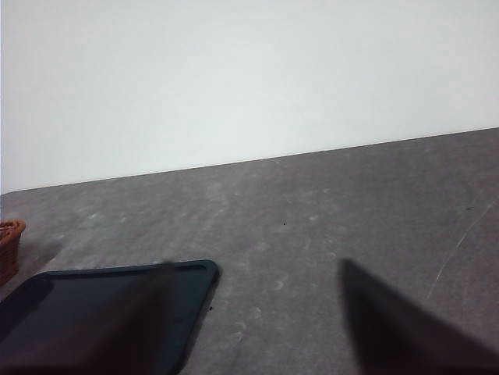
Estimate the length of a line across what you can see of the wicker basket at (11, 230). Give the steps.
Physical span ≈ 7.9 cm
Edges: (12, 220), (12, 276)
Apparent span = 276 - 220 = 56 px
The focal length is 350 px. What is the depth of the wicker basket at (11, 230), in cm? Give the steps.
Depth = focal length × physical span / apparent span = 350 × 7.9 / 56 = 49.4 cm
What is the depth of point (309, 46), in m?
0.655
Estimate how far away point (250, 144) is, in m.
0.756
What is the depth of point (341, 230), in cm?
44.4
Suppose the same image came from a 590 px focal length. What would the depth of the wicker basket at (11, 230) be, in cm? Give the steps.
Depth = focal length × physical span / apparent span = 590 × 7.9 / 56 = 83.2 cm
